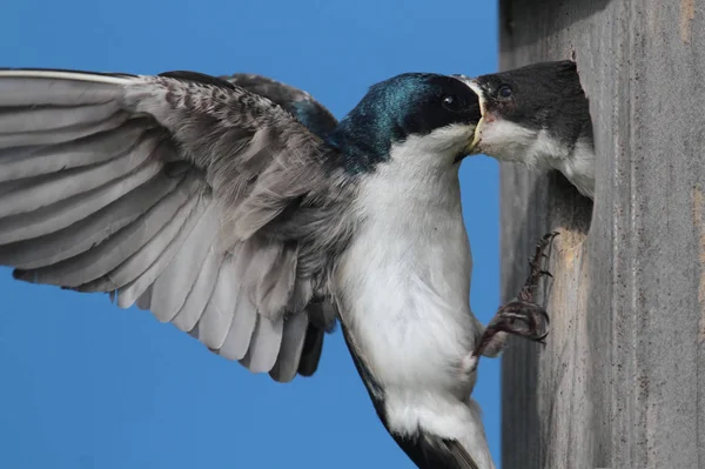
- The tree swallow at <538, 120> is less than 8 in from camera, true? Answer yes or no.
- no
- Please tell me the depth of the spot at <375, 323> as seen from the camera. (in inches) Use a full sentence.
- From the lens, the spot at <375, 323> is about 16.6 in away.
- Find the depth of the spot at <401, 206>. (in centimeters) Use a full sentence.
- Looking through the camera, the spot at <401, 206> is about 41.8 cm away.
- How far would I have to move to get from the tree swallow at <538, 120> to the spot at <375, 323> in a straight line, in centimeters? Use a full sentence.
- Taking depth into account, the tree swallow at <538, 120> and the spot at <375, 323> are 5.4 cm apart.
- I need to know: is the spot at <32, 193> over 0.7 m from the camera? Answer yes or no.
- no
